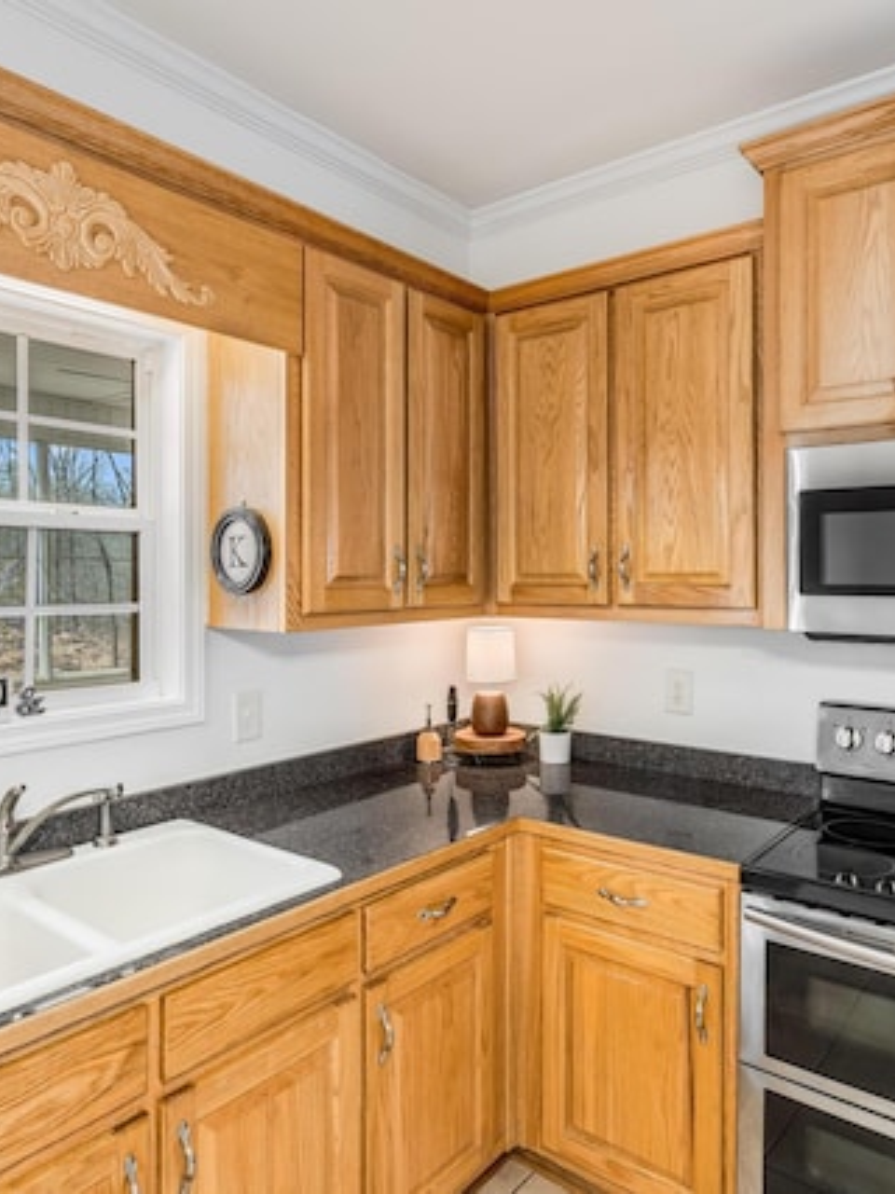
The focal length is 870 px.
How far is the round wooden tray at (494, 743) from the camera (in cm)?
259.6
